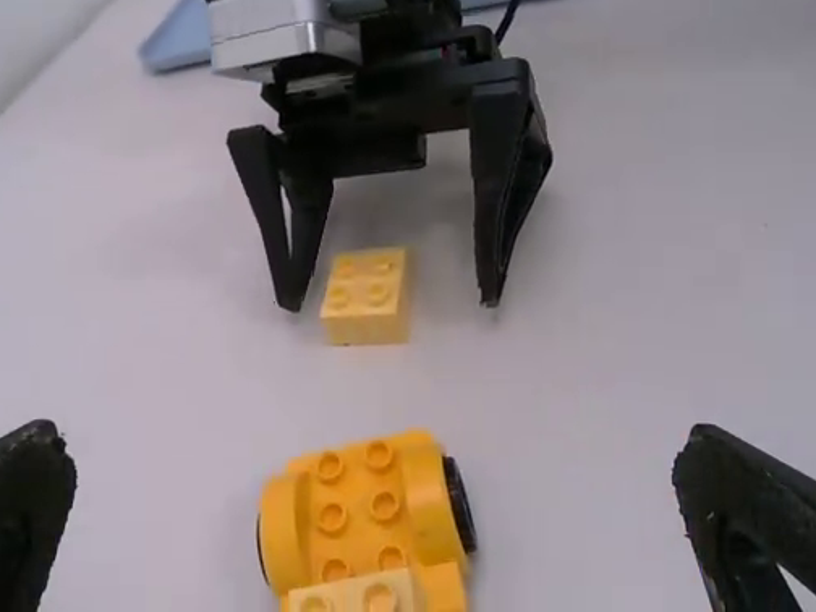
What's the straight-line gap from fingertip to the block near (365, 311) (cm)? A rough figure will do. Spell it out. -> Fifteen centimetres
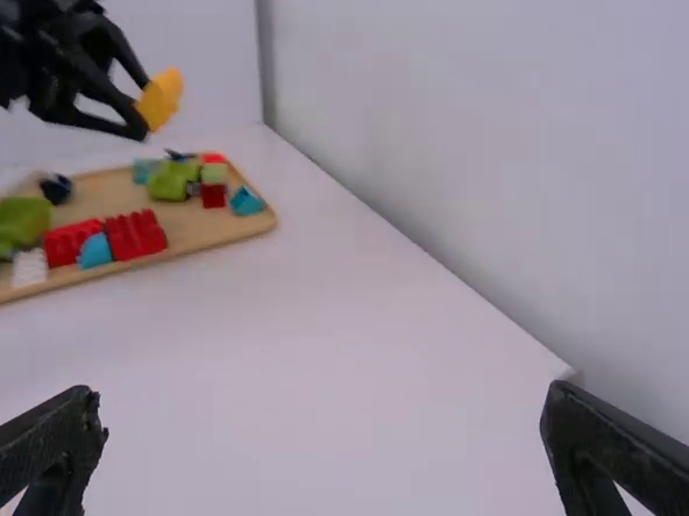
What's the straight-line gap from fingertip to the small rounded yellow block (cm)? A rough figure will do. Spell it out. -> Thirty-two centimetres
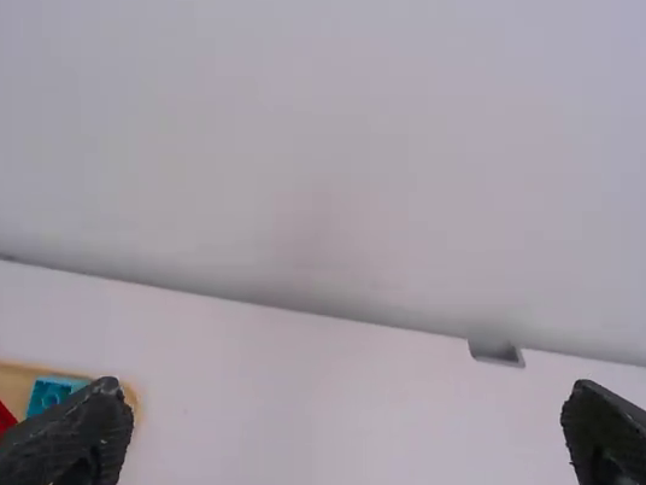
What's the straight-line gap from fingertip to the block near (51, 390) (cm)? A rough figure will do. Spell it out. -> Thirty-nine centimetres
